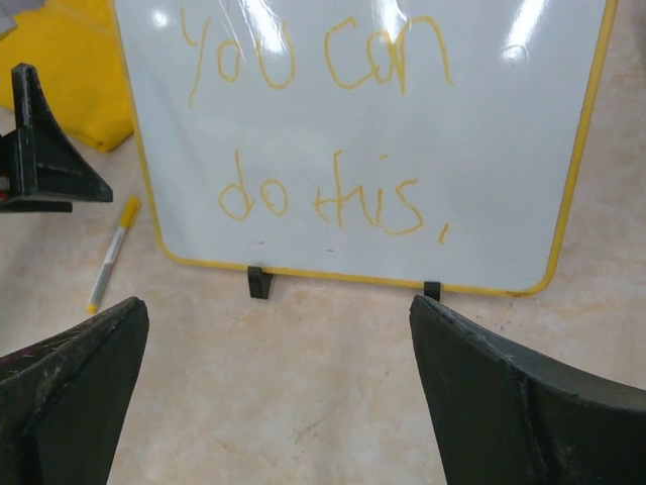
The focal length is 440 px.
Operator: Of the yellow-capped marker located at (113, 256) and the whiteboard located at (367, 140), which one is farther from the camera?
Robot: yellow-capped marker
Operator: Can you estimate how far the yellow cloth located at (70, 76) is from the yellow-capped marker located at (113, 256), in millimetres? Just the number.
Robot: 286
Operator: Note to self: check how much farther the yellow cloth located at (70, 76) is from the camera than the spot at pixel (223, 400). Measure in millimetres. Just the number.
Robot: 188
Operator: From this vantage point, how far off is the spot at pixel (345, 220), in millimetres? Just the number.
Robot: 366
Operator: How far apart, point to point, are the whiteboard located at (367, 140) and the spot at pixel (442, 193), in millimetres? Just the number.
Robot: 69
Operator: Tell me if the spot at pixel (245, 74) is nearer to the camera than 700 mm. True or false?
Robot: True.
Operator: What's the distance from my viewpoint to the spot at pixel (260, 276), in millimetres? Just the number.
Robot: 396
